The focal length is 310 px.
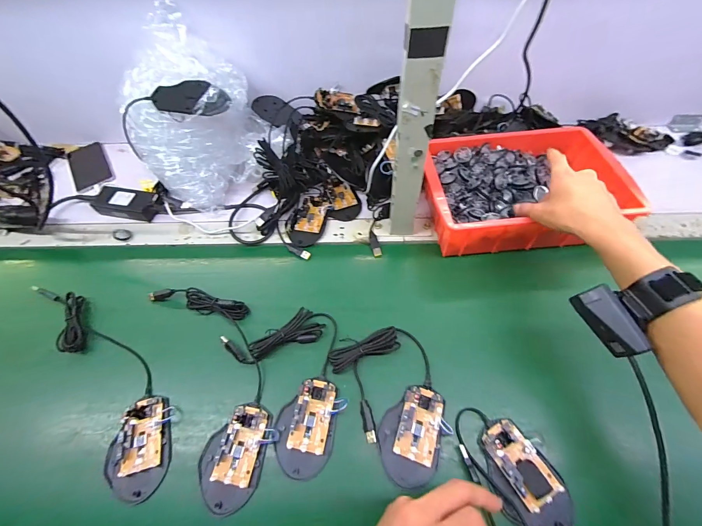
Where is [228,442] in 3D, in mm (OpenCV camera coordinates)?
(-147, 215, 366)

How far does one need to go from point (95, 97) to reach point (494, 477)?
1.04m

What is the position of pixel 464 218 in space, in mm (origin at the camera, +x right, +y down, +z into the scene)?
(181, -71, 487)

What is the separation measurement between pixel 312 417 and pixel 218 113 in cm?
47.5

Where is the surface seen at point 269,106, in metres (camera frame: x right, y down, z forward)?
(-0.160, -0.305, 0.596)

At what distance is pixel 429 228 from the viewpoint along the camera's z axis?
526 millimetres

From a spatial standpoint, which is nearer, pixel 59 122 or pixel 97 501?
pixel 97 501

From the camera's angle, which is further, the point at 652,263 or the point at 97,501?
the point at 97,501

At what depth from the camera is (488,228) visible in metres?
0.44

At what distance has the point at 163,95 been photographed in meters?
0.47

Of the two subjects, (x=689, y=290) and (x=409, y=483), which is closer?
(x=689, y=290)

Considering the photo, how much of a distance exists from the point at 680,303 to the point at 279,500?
1.484 ft

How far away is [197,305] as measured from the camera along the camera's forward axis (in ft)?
1.54

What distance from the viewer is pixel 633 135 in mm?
596

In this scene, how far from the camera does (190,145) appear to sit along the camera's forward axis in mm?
506

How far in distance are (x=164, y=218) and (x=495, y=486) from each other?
0.68 m

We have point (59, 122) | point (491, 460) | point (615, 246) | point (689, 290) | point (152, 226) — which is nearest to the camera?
point (689, 290)

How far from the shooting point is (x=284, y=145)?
21.53 inches

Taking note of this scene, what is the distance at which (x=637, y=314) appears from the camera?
29.4cm

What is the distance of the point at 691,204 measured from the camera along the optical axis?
567 millimetres

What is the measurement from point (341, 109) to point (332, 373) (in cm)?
46.2

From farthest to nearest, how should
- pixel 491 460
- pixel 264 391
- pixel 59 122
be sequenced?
pixel 59 122 > pixel 264 391 > pixel 491 460
